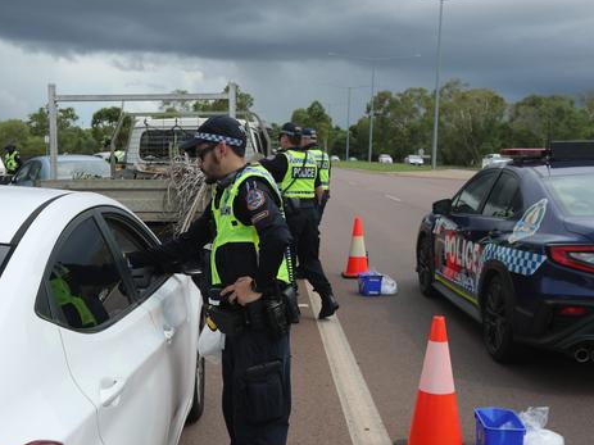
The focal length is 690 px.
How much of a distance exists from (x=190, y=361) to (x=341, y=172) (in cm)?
5423

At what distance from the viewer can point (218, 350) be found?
10.9 ft

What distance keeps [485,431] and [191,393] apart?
155cm

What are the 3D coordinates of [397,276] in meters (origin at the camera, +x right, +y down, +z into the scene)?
(1.32, 0.71, 9.27)

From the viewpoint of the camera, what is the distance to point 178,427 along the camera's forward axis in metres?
3.26

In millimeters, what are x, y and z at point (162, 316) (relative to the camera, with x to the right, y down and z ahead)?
(-626, 436, 3181)

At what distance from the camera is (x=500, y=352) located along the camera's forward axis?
17.5ft

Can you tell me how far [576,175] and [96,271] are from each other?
165 inches

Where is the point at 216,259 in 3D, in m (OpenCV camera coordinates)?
(-0.37, 0.17, 3.16)

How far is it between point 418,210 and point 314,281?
13.0 meters

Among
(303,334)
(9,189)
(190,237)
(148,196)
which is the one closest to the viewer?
(9,189)

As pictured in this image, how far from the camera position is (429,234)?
25.3 feet

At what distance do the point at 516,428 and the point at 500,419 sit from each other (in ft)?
0.55

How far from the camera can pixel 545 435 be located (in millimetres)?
3696

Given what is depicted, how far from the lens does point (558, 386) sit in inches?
199

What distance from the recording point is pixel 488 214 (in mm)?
6184

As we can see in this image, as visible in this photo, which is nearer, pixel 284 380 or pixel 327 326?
pixel 284 380

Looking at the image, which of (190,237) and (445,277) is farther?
(445,277)

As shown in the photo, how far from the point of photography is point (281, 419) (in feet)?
10.1

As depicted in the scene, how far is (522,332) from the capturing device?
16.2 ft

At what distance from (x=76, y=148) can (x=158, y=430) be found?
48042mm

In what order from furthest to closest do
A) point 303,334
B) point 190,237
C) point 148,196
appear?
point 148,196 → point 303,334 → point 190,237

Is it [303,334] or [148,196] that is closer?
[303,334]
